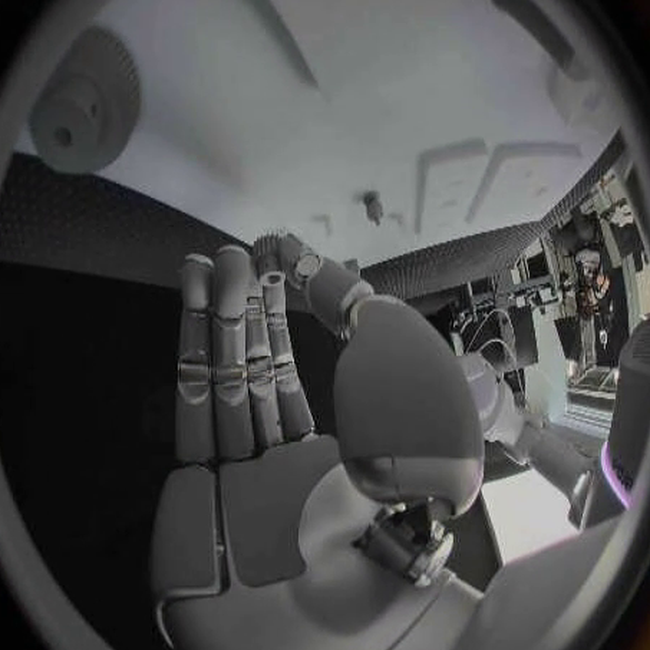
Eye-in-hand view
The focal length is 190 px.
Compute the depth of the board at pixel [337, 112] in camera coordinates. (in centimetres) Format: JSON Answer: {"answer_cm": 7.7}
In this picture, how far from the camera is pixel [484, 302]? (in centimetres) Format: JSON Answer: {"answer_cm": 101.0}
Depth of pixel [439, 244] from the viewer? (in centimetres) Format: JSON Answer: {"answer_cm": 25.6}
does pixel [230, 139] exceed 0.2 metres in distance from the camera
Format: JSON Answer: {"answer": false}
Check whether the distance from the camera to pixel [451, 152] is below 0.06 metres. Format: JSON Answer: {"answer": false}
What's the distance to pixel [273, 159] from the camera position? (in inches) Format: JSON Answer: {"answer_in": 3.9}
